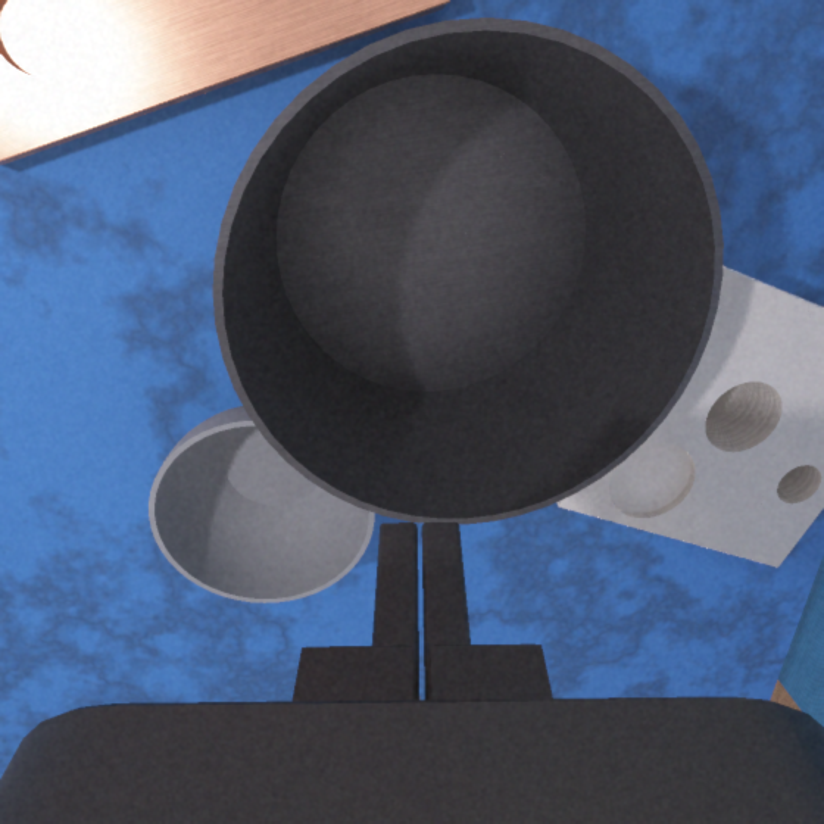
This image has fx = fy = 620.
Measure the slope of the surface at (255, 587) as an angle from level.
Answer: Approx. 87°.
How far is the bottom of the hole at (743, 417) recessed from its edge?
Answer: Approx. 35 mm.
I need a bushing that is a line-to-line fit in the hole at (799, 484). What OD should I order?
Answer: Approx. 24 mm.
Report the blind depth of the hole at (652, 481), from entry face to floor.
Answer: Approx. 5 mm.
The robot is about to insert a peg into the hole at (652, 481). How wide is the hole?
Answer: Approx. 44 mm.
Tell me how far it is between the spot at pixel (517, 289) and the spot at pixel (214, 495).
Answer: Approx. 201 mm.
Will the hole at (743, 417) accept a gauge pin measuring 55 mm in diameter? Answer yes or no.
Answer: No.
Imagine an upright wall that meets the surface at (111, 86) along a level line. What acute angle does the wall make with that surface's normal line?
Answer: Approx. 0°.
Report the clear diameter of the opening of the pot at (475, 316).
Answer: Approx. 169 mm.
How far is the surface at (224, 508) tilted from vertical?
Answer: Approx. 43°.
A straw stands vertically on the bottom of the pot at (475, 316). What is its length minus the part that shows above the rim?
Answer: Approx. 110 mm.
